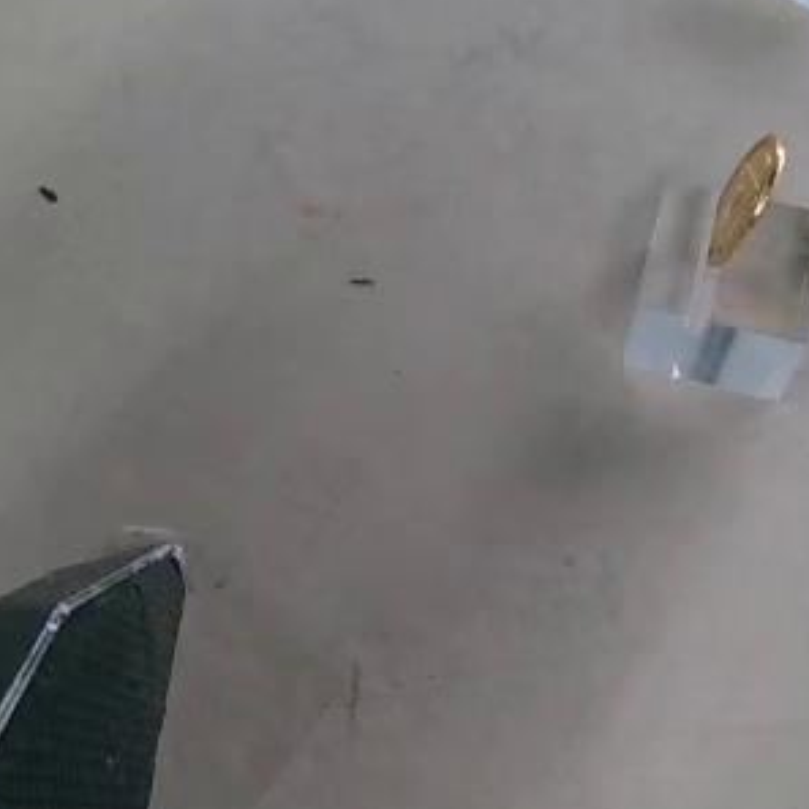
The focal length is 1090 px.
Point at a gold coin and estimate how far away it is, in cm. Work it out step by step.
Position in the image: (742, 202)
Edge pixels: (712, 265), (777, 136)
Span in the image = √((777 - 712)² + (265 - 136)²) = 144 px
True span ≈ 2.5 cm
Depth = focal length · true span / span in the image = 1090 · 2.5 / 144 = 18.9 cm
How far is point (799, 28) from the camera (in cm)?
23.6
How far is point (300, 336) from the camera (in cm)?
19.6
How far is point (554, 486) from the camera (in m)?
0.18
